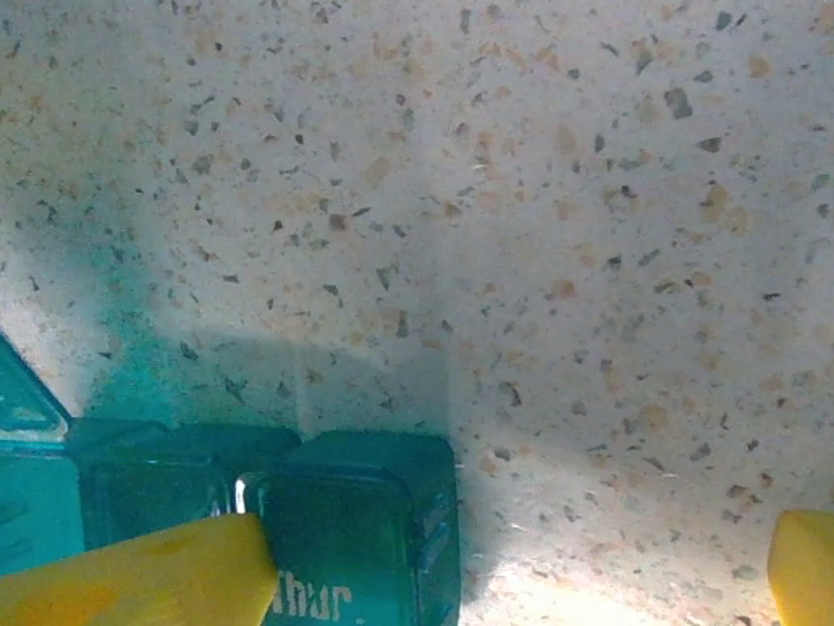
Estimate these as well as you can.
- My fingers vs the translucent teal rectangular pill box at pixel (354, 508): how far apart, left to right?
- left 0.024 metres
